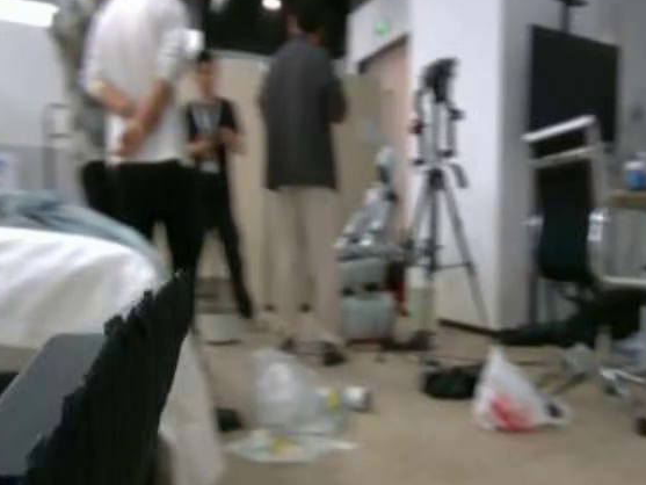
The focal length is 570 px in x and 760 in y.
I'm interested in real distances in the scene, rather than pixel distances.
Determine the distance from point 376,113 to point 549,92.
2.8 metres

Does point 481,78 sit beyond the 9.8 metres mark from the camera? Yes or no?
No

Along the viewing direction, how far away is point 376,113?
6.4 metres

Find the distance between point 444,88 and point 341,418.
1.4 metres

